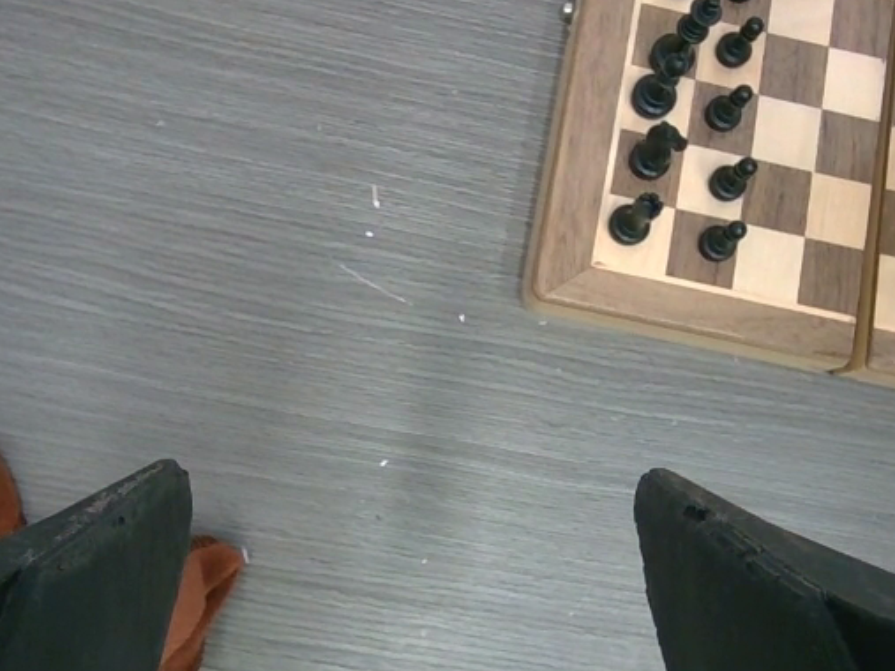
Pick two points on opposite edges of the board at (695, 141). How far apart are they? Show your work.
True size ≈ 14.8 cm
Edges: (555, 120), (878, 169)
Size in the image = sqrt((878 - 555)^2 + (169 - 120)^2) = 327 px
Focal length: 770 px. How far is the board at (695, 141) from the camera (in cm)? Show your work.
Distance from the camera = focal length * true size / size in the image = 770 * 14.8 / 327 = 34.9 cm
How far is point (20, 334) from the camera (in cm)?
32.3
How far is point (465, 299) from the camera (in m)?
0.343
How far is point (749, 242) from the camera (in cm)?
33.1
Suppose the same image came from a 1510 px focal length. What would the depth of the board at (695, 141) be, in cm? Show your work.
Distance from the camera = focal length * true size / size in the image = 1510 * 14.8 / 327 = 68.3 cm
